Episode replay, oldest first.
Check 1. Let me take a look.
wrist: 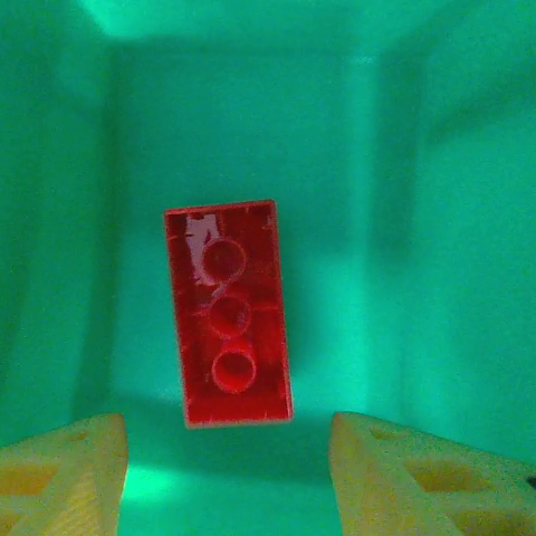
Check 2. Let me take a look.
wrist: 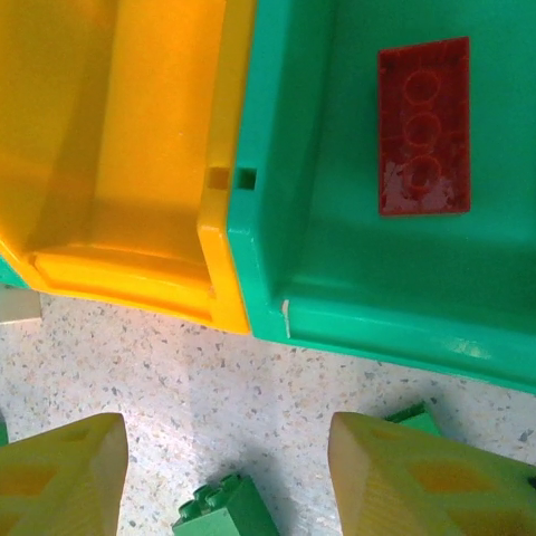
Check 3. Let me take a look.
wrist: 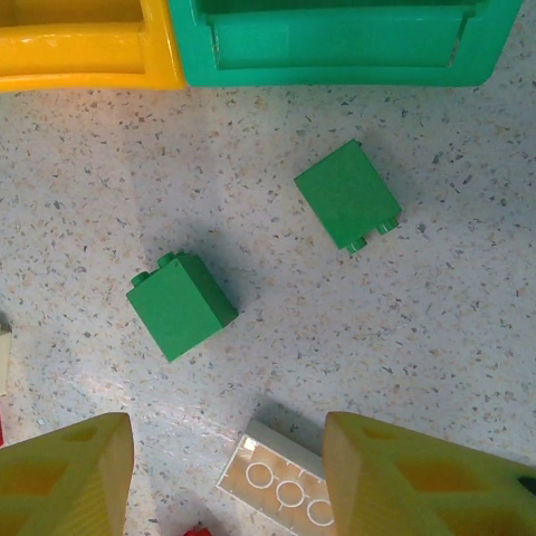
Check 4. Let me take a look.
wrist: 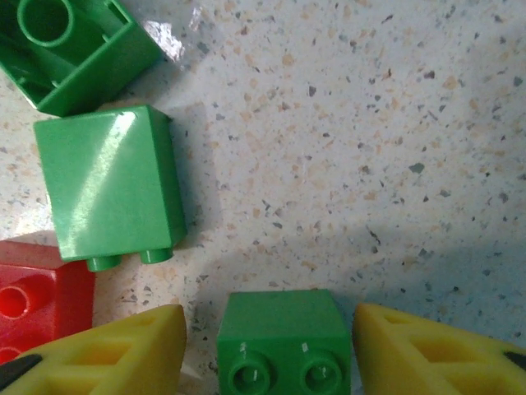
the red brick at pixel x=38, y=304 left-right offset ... 6 centimeters left.
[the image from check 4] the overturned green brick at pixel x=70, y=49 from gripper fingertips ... 9 centimeters.
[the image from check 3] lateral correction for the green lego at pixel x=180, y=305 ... 2 centimeters left.
